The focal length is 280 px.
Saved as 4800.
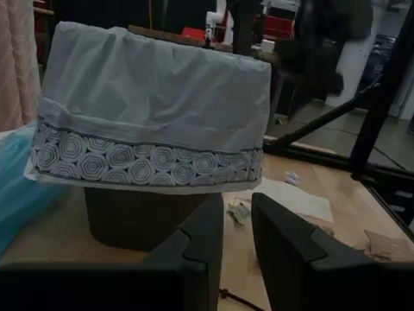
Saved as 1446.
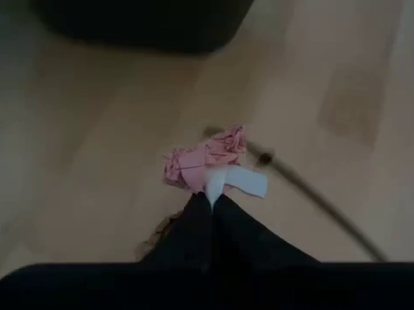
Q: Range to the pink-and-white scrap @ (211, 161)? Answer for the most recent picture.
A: 4.7 inches
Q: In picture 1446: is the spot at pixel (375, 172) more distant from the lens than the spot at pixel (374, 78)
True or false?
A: false
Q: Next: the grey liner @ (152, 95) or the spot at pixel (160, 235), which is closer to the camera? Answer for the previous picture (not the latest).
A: the grey liner @ (152, 95)
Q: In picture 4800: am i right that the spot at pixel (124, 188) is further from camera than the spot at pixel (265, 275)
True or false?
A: true
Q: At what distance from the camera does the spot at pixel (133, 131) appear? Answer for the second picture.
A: 7.3 inches
